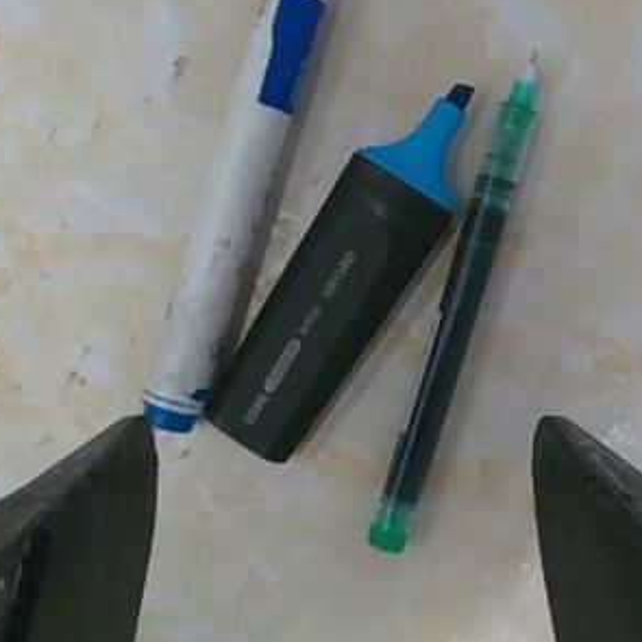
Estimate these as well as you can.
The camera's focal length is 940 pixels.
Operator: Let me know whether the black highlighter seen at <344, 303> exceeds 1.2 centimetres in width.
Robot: yes
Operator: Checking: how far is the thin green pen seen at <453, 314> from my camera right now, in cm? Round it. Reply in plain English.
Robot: The thin green pen seen at <453, 314> sits about 22 centimetres away.
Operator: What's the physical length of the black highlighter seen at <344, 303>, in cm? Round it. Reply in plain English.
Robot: I'd put the black highlighter seen at <344, 303> at 10 centimetres.
